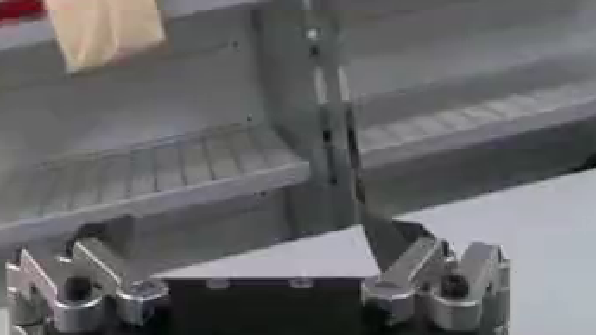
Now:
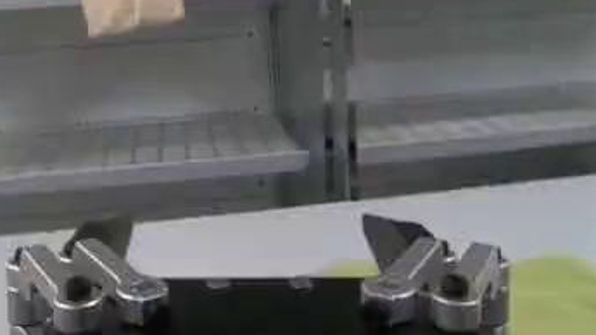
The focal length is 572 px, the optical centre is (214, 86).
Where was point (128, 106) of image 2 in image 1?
[119, 133]
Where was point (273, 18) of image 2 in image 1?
[257, 24]
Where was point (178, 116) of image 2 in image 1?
[171, 137]
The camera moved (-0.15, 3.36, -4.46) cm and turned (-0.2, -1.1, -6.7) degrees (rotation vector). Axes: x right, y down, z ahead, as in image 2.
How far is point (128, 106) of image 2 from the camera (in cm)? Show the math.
In image 1: (119, 133)
Lens distortion: small
With the camera's turn undone = (119, 133) rotated by (0.2, 1.1, 6.7) degrees = (126, 120)
Disparity in y = 120 − 106 = 14 px
Pixels from centre = 120 − 86 = 34 px
Depth = (focal length × move down − pixels from centre × move ahead) / disparity = (572 × 3.36 − 34 × (-4.46)) / 14 = (1921.92 − (-151.64)) / 14 = 2073.56 / 14 = 148.1 cm
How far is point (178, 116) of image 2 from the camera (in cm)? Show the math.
In image 1: (171, 137)
Lens distortion: small
With the camera's turn undone = (171, 137) rotated by (0.2, 1.1, 6.7) degrees = (176, 130)
Disparity in y = 130 − 116 = 14 px
Pixels from centre = 130 − 86 = 44 px
Depth = (focal length × move down − pixels from centre × move ahead) / disparity = (572 × 3.36 − 44 × (-4.46)) / 14 = (1921.92 − (-196.24)) / 14 = 2118.16 / 14 = 151.3 cm
